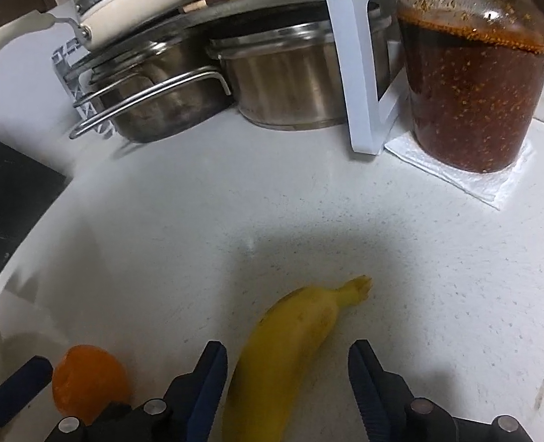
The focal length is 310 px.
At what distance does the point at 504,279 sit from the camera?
0.12 metres

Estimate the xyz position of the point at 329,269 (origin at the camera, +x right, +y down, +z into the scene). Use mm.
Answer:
(30, 26, 160)

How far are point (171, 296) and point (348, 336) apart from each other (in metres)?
0.11

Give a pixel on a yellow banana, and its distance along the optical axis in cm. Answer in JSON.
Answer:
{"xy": [282, 367], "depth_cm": 10.7}

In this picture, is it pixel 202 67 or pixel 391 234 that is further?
pixel 202 67

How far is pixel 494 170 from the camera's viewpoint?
171mm

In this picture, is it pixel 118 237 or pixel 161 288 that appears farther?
pixel 118 237

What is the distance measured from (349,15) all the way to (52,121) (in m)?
0.46

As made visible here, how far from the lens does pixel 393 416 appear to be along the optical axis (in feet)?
0.19

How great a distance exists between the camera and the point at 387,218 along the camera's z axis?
0.566ft

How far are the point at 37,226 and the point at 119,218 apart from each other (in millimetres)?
176

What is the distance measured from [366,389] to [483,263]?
0.11 meters

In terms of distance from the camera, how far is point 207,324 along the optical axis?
0.16 meters

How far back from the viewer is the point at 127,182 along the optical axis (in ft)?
0.96

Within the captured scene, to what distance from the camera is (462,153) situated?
6.75 inches

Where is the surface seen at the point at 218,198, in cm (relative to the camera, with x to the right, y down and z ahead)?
(-4.0, -1.7, 22.7)

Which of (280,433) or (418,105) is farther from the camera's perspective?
(418,105)

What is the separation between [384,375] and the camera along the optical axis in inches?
2.97
